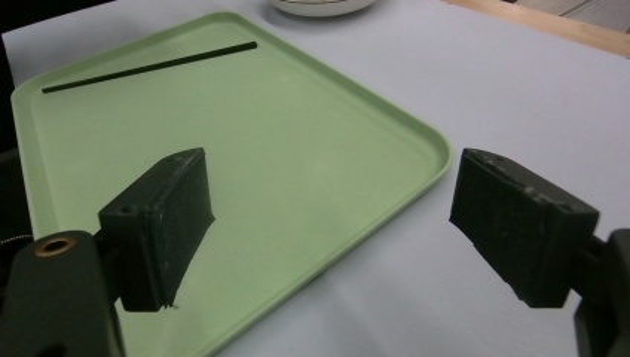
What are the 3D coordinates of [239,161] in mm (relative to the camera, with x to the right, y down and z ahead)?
(-57, -13, 249)

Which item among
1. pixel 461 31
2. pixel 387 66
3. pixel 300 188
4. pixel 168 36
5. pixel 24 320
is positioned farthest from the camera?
pixel 168 36

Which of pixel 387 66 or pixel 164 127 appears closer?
pixel 164 127

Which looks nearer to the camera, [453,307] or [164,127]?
[453,307]

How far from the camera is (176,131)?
11.08 inches

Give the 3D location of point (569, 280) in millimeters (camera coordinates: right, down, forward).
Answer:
(58, 23, 73)

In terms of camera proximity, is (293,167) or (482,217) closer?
(482,217)

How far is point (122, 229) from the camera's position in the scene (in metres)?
0.071

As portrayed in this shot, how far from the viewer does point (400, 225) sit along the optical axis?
8.01 inches

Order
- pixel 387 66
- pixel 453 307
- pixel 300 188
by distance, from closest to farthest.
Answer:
1. pixel 453 307
2. pixel 300 188
3. pixel 387 66

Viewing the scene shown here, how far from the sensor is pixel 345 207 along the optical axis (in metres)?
0.212

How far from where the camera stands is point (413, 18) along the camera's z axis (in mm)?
393

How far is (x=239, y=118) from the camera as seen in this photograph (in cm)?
28.5

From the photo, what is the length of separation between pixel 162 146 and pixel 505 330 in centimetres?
26.8

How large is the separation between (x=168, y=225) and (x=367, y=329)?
125 millimetres

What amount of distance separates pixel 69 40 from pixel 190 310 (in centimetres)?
46.9

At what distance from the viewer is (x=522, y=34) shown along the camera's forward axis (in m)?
0.343

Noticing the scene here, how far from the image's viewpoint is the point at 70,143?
0.284m

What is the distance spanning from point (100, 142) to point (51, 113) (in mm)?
89

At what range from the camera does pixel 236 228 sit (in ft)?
0.685

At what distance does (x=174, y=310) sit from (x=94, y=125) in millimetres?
214

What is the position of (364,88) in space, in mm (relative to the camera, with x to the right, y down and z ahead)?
(44, -79, 284)
